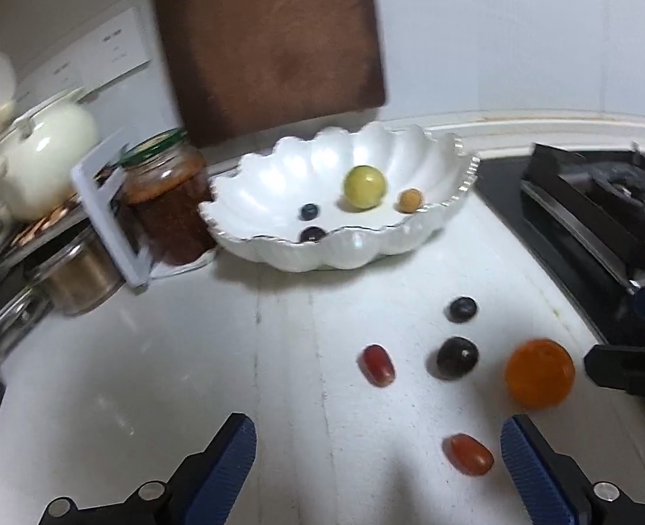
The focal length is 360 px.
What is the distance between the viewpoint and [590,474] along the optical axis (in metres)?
0.14

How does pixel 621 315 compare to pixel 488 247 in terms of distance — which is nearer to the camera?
pixel 621 315

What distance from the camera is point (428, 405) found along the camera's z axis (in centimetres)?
20.8

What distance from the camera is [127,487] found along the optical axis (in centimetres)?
20.3

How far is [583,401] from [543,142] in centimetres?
47.5

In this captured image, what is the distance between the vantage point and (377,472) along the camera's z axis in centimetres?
18.2

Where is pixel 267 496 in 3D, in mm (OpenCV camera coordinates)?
(-38, 137, 183)

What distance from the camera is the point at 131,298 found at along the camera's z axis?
1.293ft

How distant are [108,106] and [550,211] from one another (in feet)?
1.92

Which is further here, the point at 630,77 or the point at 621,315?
the point at 630,77

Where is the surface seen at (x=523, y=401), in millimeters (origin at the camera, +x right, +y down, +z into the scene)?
(117, 80, 179)

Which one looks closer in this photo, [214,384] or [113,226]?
[214,384]

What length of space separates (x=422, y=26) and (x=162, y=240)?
0.43 m

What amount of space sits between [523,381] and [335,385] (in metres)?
0.12

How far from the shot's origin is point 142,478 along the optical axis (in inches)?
8.18

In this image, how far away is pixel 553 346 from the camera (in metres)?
0.18

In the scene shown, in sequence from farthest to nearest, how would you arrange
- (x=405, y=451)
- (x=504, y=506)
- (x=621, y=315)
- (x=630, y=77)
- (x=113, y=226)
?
(x=630, y=77) → (x=113, y=226) → (x=621, y=315) → (x=405, y=451) → (x=504, y=506)

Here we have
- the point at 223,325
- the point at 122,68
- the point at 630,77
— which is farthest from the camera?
the point at 630,77

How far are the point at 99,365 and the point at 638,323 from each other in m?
0.50

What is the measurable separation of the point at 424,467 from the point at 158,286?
348 millimetres

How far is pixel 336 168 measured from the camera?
0.48 m

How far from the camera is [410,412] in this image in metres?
0.21

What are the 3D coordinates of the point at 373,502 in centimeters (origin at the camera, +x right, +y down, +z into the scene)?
(2.5, 13.1, 16.8)
